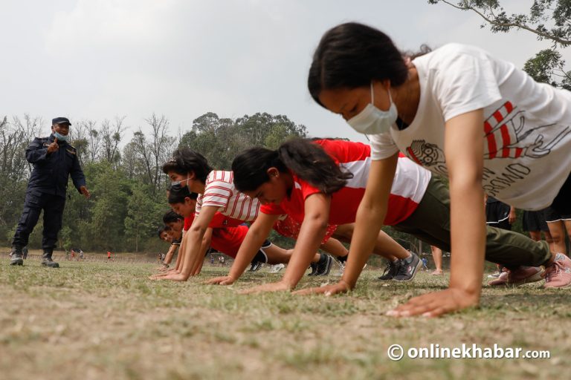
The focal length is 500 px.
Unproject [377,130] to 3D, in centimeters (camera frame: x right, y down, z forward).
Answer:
(40, -26, 215)

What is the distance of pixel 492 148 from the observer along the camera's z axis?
2189mm

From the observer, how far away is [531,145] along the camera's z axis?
2.22 metres

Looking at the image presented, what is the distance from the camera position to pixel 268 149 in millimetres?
3619

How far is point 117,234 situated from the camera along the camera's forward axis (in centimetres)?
3978

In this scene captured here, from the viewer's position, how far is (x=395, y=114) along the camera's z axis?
2.09 metres

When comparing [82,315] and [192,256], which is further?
[192,256]

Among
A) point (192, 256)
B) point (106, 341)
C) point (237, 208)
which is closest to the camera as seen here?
point (106, 341)

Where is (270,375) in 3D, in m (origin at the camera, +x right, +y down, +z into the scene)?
(-0.03, 0.36, 0.96)

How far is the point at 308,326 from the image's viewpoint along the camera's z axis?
1491 mm

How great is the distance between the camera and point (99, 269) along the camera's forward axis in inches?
243

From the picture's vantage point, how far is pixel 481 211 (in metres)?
1.75

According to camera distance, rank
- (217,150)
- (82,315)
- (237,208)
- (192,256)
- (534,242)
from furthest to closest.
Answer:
(217,150) > (237,208) > (192,256) > (534,242) > (82,315)

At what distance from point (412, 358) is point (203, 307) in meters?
1.02

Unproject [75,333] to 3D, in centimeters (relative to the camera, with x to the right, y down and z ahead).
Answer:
(-55, 37, 130)

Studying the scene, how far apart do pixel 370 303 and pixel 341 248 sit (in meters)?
4.11

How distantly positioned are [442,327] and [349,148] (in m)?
2.18

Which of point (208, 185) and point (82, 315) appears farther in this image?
point (208, 185)

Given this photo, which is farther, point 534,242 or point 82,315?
point 534,242

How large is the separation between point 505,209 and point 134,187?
38194 mm

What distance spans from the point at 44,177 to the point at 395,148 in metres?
5.49

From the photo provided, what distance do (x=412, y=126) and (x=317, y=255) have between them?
4.65 m

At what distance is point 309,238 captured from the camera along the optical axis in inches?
112
